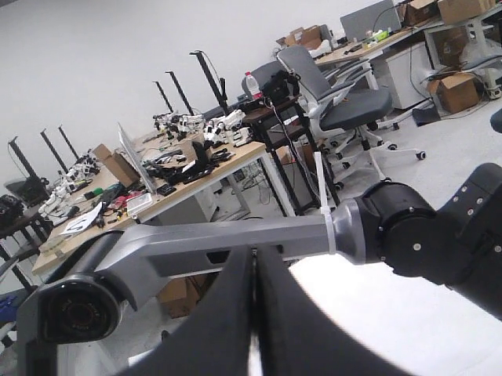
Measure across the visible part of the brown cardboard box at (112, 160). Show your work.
Actual size ≈ 28.1 cm
Edge pixels: (98, 146), (134, 182)
Size in the image = sqrt((134 - 98)^2 + (182 - 146)^2) = 51 px
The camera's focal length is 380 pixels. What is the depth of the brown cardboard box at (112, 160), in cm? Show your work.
Distance from the camera = focal length * actual size / size in the image = 380 * 28.1 / 51 = 209.4 cm
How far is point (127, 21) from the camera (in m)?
4.319
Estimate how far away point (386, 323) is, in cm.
60.0
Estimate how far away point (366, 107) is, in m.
2.590
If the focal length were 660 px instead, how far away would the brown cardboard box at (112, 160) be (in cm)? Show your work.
Distance from the camera = focal length * actual size / size in the image = 660 * 28.1 / 51 = 363.6 cm
